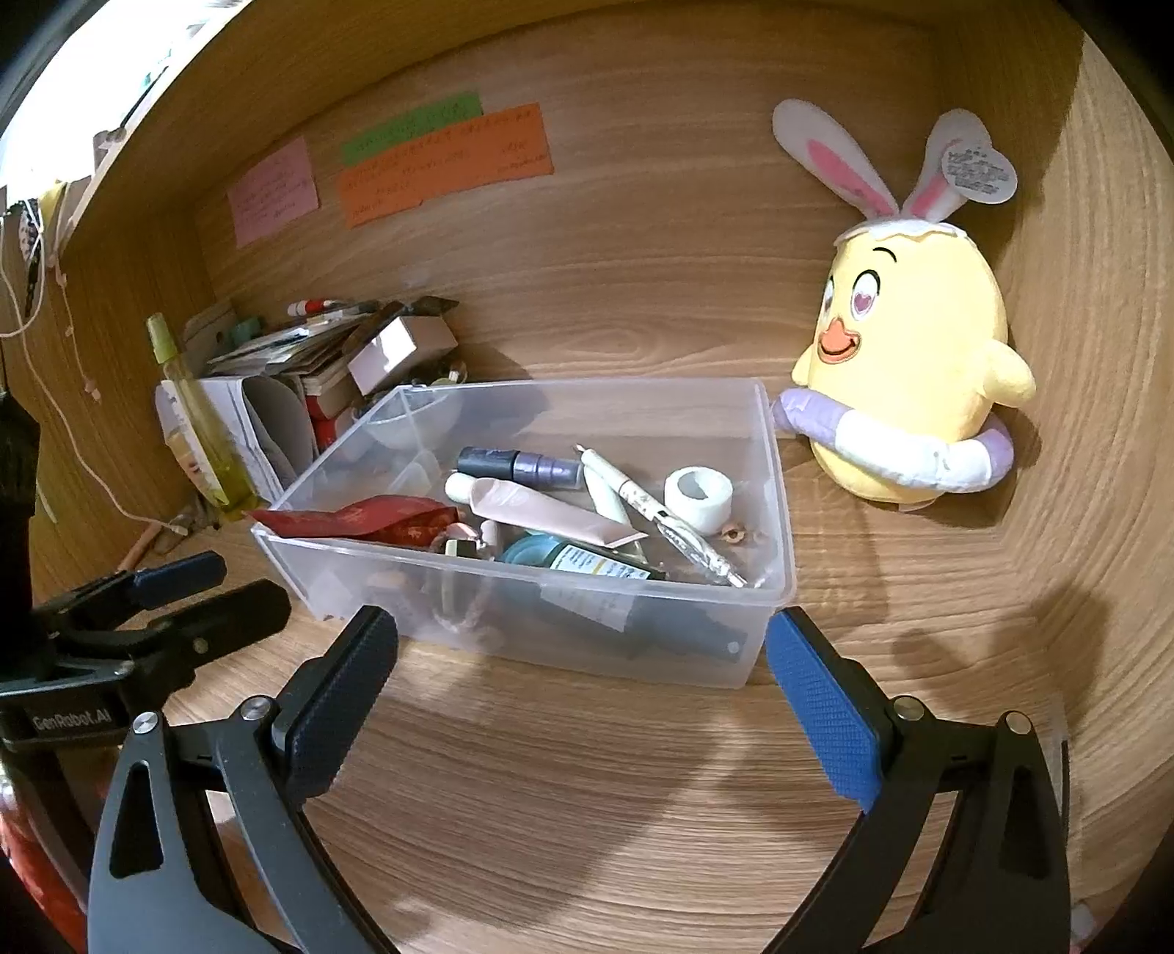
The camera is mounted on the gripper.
[request] What's the tape roll's width? Answer in a sentence.
[reply] That'd be about 0.041 m.
[request] If you stretched a string from the orange note at <495, 147> straight to the pink note at <275, 190>, how long would it be? Answer in a sentence.
[reply] It comes to 0.263 m.
[request] Work out whether the pink note at <275, 190> or the tape roll is the more distant one. Answer in a sentence.
[reply] That would be the pink note.
